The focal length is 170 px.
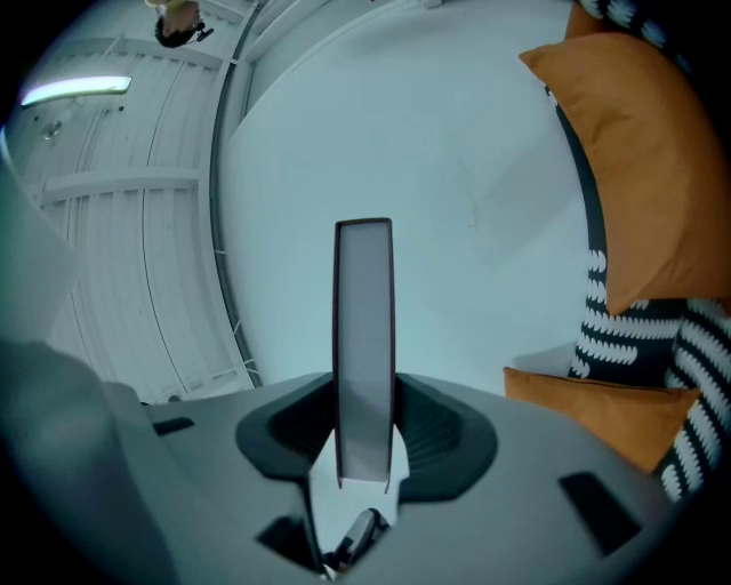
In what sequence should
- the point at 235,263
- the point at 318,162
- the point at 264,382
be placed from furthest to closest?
1. the point at 264,382
2. the point at 235,263
3. the point at 318,162

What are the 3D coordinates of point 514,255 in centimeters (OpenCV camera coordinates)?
(35.0, -8.1, 33.7)

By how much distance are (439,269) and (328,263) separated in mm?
387

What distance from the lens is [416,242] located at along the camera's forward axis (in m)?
0.455

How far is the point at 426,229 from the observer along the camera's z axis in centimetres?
43.3

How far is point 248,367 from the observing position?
50.77 inches

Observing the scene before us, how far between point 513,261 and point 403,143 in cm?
42.7

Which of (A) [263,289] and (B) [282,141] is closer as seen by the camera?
(B) [282,141]

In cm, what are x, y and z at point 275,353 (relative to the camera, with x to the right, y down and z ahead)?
(-61.6, 43.0, 103.3)

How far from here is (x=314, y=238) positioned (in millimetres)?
634

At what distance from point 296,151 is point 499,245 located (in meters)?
0.815

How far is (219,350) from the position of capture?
1.180 m

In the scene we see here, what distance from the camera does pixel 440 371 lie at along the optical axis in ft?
1.621

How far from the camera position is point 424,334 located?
0.499 meters

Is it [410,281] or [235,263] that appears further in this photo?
[235,263]

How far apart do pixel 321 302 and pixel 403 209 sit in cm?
46.8

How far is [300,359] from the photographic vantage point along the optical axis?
2.913 feet
